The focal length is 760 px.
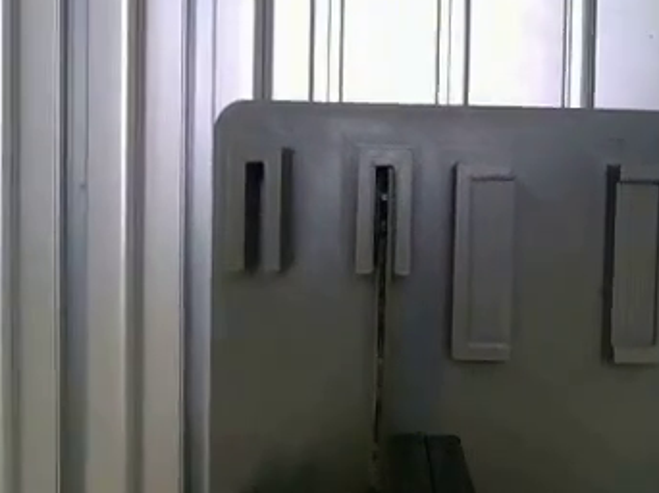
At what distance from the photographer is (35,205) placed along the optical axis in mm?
245

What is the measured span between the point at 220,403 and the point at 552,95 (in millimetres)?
140

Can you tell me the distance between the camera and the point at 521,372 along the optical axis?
0.230 metres

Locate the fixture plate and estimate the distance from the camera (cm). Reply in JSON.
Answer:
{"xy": [311, 389], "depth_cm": 23.4}

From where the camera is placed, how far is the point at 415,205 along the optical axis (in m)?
0.228

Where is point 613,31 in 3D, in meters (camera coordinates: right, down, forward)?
(0.089, -0.067, 0.231)

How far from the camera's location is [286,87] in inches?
9.38

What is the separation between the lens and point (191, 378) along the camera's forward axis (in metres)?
0.246

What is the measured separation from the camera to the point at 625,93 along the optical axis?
23.1cm

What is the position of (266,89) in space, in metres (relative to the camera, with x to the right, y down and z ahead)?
(-0.020, -0.050, 0.240)

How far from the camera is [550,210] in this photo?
0.742ft

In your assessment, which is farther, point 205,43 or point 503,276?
point 205,43

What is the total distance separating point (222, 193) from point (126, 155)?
0.036m

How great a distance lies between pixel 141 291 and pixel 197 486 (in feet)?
0.213

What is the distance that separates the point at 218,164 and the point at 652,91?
0.137 metres

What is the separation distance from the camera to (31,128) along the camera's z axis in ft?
0.799
